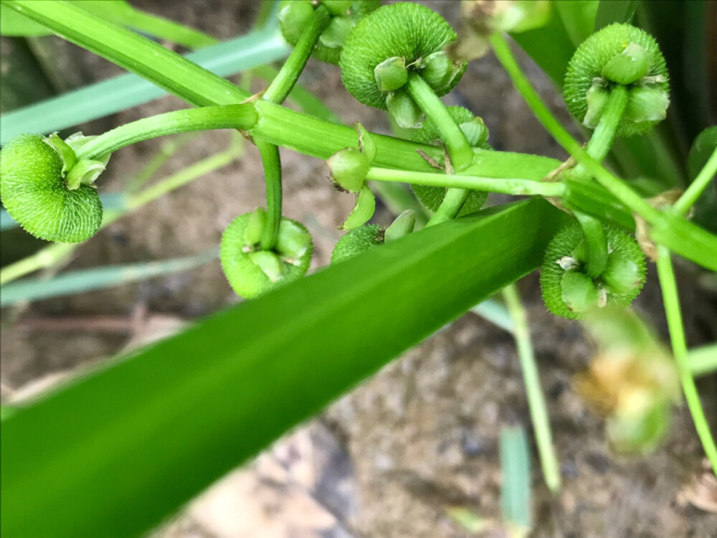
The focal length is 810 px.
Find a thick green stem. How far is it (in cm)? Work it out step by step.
Position in the image: (533, 389)
Edges: (511, 284), (554, 492)
Apparent size = sqrt((554 - 511)**2 + (492 - 284)**2) = 212 px
Actual size ~ 5.1 cm
Depth = focal length * actual size / apparent size = 810 * 5.1 / 212 = 19.5 cm
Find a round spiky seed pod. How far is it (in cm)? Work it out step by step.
Position in the image: (619, 68)
Edges: (576, 52), (666, 107)
Apparent size = sqrt((666 - 576)**2 + (107 - 52)**2) = 105 px
Actual size ~ 1.4 cm
Depth = focal length * actual size / apparent size = 810 * 1.4 / 105 = 10.8 cm
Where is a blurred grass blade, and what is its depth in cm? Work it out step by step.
Position in the image: (515, 477)
Edges: (513, 426), (519, 528)
Apparent size = sqrt((519 - 513)**2 + (528 - 426)**2) = 102 px
Actual size ~ 2.4 cm
Depth = focal length * actual size / apparent size = 810 * 2.4 / 102 = 19.1 cm
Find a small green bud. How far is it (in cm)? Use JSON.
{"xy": [639, 422], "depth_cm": 9.9}
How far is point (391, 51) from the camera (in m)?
0.106
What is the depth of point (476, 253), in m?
0.101
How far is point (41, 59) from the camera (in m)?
0.218
